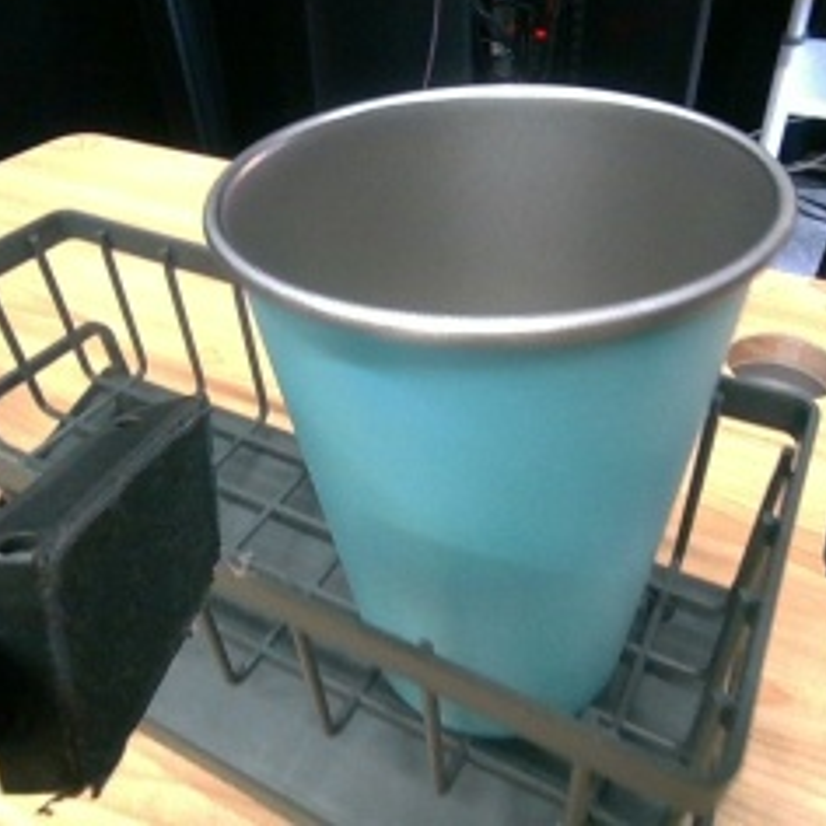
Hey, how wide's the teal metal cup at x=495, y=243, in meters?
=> 0.074 m
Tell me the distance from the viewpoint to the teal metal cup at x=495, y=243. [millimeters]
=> 159 mm
